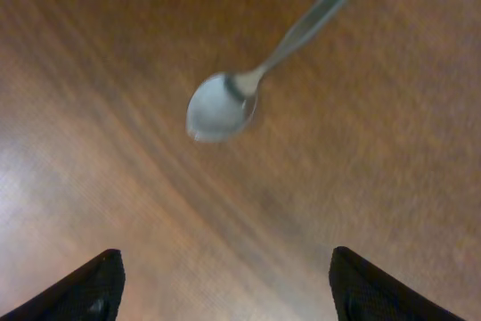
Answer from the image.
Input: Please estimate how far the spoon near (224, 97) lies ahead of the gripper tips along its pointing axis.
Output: 2.9 inches.
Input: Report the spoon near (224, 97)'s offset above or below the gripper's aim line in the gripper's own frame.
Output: Up: 1.5 inches.
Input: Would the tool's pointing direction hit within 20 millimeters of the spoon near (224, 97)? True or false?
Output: False.
